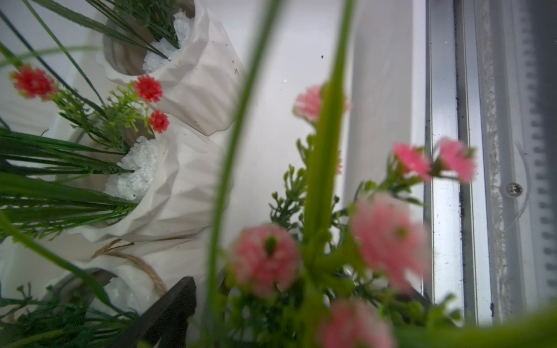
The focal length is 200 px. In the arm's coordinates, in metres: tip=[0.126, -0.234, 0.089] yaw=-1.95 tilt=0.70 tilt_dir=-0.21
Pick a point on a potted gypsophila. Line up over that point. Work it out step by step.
Potted gypsophila: at (190, 58)
Spot straight below the gripper: (300, 257)
Error right in the picture ≈ -0.064 m
Error up in the picture ≈ 0.124 m
Picture right, in the arm's axes = (cos(yaw), sin(yaw)) = (cos(-1.95), sin(-1.95)) = (-0.370, -0.929)
Picture up, in the arm's axes = (-sin(yaw), cos(yaw)) = (0.929, -0.370)
Move = error right × picture right + error up × picture up = -0.064 × (-0.370, -0.929) + 0.124 × (0.929, -0.370) = (0.139, 0.014) m
Goal = tip + move = (0.126, -0.234) + (0.139, 0.014) = (0.265, -0.220) m
Length of the move = √(0.139² + 0.014²) = 0.140 m
Lined up already (within 0.02 m)? 0.140 ≥ 0.02, so no
